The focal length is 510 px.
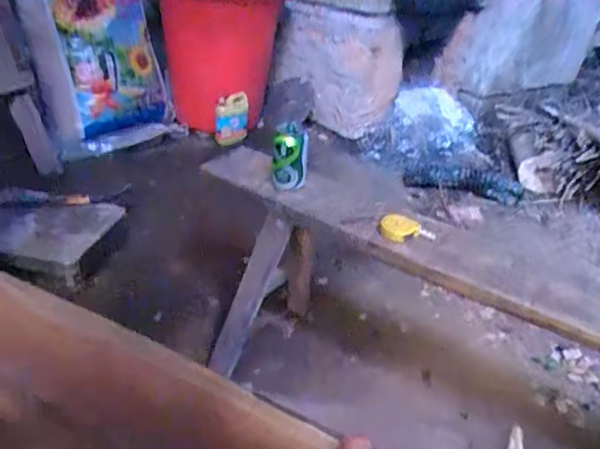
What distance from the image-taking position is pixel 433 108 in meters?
2.464

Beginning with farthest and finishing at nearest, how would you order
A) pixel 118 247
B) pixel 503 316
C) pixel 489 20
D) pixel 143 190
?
pixel 489 20
pixel 503 316
pixel 118 247
pixel 143 190

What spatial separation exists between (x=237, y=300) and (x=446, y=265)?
1.574 ft

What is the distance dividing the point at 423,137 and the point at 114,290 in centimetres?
159.9

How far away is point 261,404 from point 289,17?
2.103 metres

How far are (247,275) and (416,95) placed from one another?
178.2 cm

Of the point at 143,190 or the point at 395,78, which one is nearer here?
the point at 143,190

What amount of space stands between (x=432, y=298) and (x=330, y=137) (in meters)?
1.221

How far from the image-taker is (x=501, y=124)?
230.8 cm

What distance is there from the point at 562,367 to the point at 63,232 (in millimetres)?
1264

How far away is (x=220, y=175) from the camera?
97.4cm

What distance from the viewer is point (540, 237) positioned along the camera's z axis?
173.1cm

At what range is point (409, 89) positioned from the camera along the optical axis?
99.12 inches

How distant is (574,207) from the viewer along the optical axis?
1903 mm

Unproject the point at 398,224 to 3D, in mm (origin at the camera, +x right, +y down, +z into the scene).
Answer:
(165, 1, 851)

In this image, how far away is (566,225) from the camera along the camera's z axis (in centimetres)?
192.6

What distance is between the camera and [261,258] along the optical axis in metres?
1.031

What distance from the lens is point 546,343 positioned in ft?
4.220

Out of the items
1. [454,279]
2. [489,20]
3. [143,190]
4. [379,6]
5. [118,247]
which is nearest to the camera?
[454,279]

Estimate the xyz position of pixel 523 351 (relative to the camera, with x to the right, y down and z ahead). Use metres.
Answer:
(0.563, 0.320, 1.273)

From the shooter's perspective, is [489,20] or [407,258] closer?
[407,258]

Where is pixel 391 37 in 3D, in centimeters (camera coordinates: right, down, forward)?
(39.9, -81.2, 219.8)

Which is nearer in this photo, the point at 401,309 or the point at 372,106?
the point at 401,309
